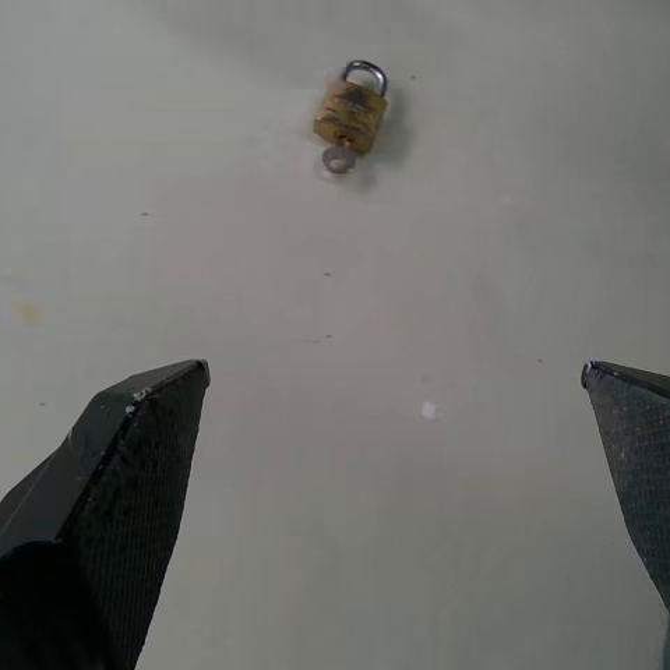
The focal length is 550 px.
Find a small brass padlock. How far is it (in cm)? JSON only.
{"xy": [351, 115], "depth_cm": 20.4}
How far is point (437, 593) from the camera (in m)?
0.145
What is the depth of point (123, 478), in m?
0.068
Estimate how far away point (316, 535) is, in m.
0.141
